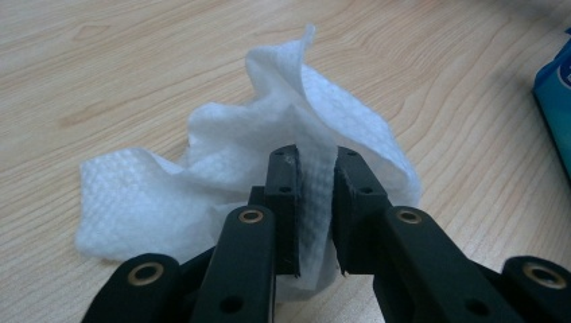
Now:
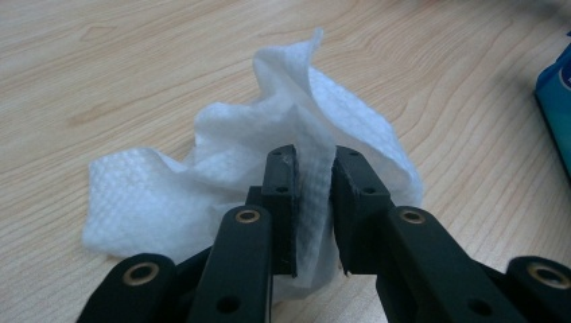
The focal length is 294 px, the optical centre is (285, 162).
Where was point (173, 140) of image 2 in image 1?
[166, 141]
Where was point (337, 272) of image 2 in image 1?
[336, 273]
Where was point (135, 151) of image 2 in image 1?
[127, 152]
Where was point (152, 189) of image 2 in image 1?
[145, 190]
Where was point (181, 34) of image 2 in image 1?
[175, 33]
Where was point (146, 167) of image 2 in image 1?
[138, 168]
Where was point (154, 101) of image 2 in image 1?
[147, 101]
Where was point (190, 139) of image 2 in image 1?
[184, 139]
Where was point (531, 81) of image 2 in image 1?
[529, 79]
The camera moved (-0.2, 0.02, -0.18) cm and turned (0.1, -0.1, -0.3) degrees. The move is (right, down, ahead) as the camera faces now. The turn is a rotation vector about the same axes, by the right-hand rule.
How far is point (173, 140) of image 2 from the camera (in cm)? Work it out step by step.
Match in image 1: (166, 141)
Lens distortion: small
Corrected for the turn = (166, 141) rotated by (-0.1, 0.1, 0.3) degrees = (167, 141)
Shift in x = 167 - 173 = -6 px, too small to triangulate
Depth ≈ 13.9 cm
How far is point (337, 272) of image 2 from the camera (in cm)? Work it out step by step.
Match in image 1: (336, 273)
Lens distortion: small
Corrected for the turn = (336, 273) rotated by (-0.1, 0.1, 0.3) degrees = (336, 274)
Shift in y = 274 - 272 = 2 px, too small to triangulate
Depth ≈ 11.5 cm
